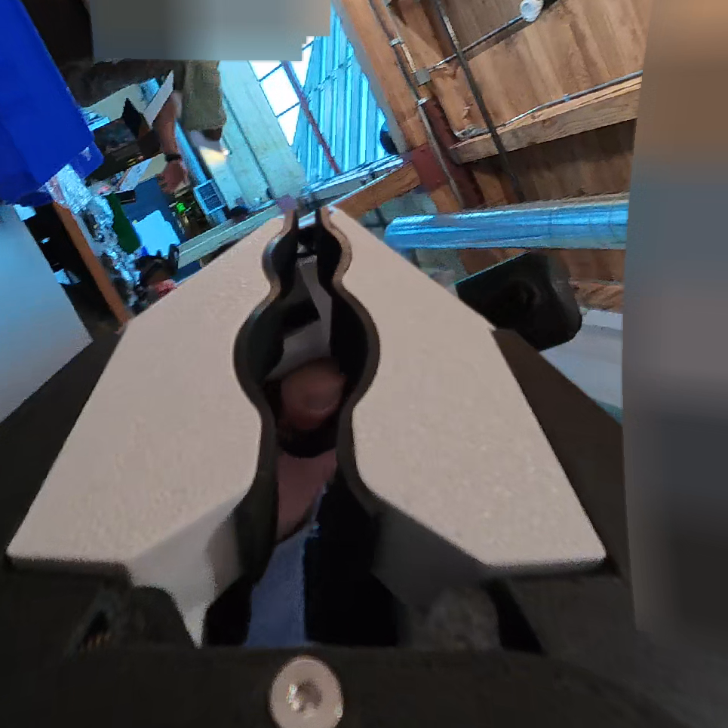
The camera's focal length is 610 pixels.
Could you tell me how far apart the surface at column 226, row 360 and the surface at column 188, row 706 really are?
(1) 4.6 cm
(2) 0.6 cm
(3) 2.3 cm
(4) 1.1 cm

(1)

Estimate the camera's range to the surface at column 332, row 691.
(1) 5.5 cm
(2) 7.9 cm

(1)

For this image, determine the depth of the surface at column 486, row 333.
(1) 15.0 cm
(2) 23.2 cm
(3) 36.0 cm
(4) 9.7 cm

(4)

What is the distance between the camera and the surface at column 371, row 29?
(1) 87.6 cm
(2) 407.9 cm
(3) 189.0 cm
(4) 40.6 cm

(2)

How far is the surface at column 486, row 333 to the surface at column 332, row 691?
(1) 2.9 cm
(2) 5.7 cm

(2)

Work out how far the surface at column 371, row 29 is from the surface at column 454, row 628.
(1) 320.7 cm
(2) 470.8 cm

(2)

